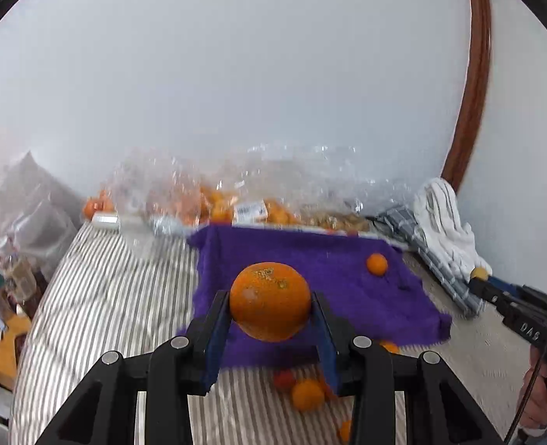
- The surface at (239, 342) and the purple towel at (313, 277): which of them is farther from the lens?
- Probably the purple towel at (313, 277).
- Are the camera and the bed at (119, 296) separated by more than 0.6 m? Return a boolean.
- False
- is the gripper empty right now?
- no
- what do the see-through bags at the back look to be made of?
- clear plastic
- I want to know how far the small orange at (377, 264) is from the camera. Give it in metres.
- Depth: 0.377 m.
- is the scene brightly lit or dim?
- brightly lit
